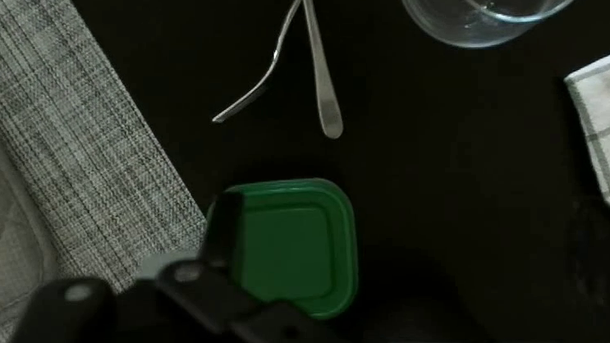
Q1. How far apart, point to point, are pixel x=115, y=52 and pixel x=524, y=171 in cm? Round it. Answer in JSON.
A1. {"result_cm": 28}

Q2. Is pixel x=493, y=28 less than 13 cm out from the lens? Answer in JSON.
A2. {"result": false}

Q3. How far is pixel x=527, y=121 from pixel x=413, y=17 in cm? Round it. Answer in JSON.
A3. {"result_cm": 11}

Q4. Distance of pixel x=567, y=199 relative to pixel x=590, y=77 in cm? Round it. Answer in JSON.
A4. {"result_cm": 8}

